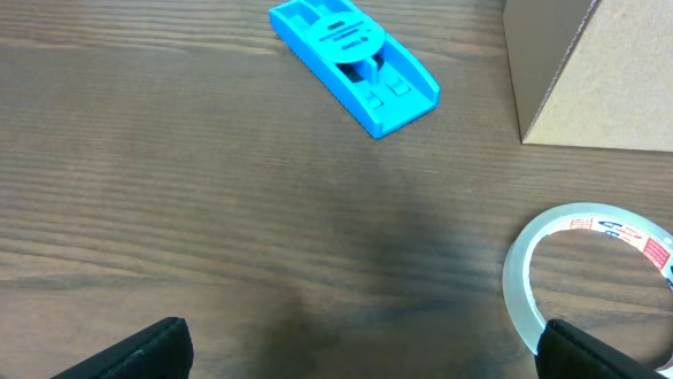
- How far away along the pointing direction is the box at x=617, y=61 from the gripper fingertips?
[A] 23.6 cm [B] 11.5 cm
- B
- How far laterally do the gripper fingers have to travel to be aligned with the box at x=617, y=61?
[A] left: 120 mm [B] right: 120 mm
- B
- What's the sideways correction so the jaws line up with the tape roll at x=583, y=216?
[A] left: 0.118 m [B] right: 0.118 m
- B
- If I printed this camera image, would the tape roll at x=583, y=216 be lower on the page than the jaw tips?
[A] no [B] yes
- A
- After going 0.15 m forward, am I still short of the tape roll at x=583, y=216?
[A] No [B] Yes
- A
